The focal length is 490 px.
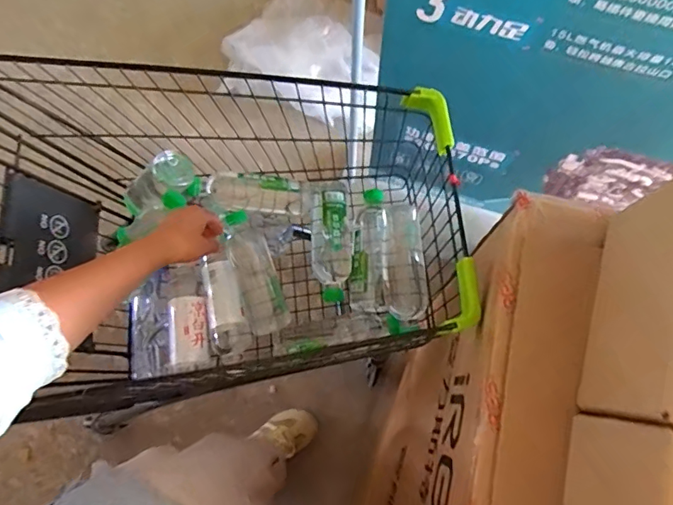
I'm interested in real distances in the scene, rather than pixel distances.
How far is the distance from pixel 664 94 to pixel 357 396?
2.876ft

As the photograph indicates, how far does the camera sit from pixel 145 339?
2.633ft

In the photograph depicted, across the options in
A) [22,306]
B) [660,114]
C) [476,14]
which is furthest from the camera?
[660,114]

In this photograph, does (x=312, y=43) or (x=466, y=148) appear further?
(x=312, y=43)

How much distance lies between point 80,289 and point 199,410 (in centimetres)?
82.9

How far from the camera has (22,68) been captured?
1.907 feet

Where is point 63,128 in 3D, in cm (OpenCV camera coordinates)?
(-39.2, -17.8, 70.6)

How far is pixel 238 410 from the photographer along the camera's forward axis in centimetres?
118.6

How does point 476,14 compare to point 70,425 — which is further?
point 70,425

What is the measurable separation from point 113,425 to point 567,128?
3.706 feet

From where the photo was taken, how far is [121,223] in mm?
824

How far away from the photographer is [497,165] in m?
1.03

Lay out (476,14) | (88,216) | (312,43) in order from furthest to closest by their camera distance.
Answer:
(312,43) > (88,216) > (476,14)

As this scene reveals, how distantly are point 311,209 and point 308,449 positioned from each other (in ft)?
2.03

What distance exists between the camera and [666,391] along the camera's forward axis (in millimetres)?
336

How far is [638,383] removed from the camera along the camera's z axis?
367mm

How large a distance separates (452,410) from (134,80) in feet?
1.80

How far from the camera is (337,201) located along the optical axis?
803 millimetres

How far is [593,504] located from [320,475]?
86.7cm

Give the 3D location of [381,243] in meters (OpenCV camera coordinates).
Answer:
(0.076, -0.015, 0.820)

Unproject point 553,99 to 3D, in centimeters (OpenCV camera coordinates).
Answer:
(41.3, -29.1, 93.4)

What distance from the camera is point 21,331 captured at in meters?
0.36

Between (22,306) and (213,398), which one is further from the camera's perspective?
(213,398)
